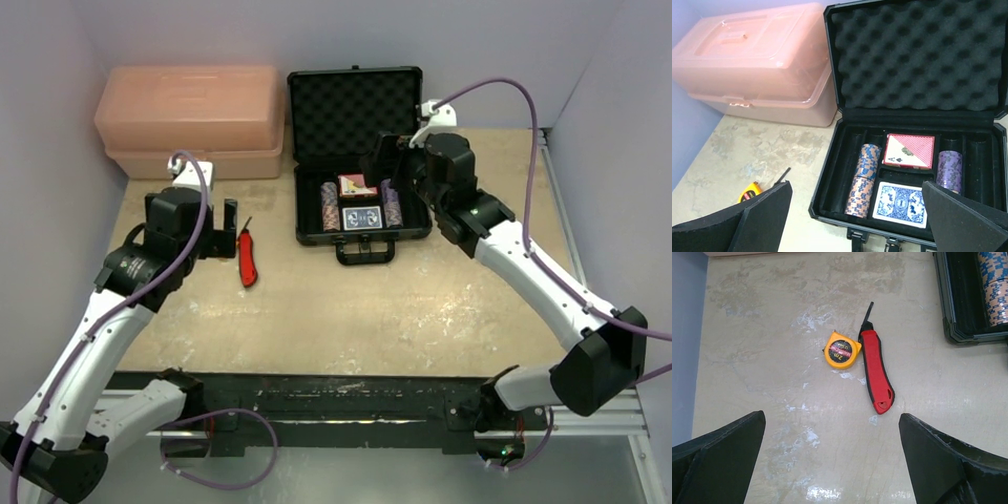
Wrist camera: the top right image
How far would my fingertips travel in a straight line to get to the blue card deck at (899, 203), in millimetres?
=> 274
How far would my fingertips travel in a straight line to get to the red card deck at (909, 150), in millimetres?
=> 308
